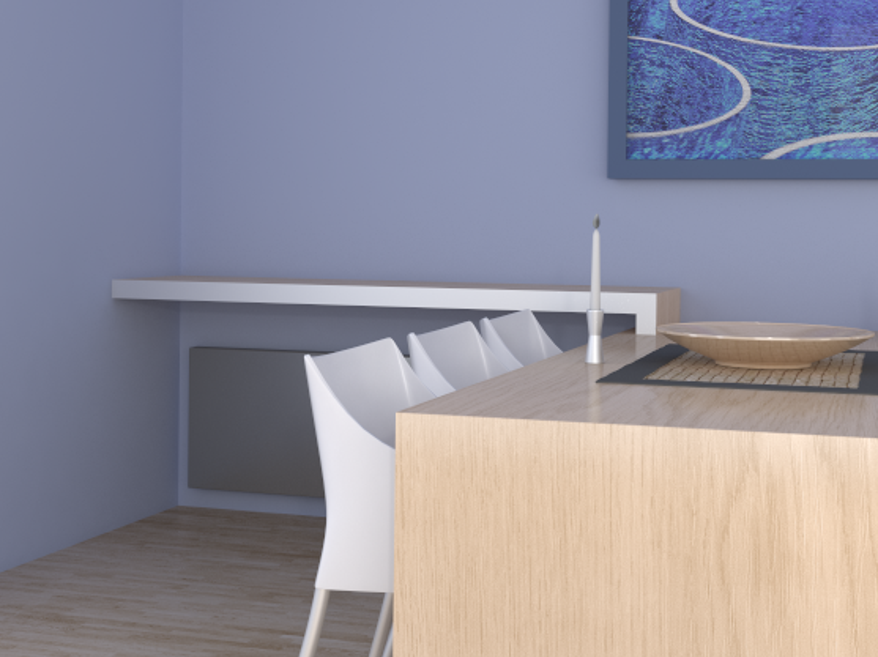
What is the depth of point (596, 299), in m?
3.23
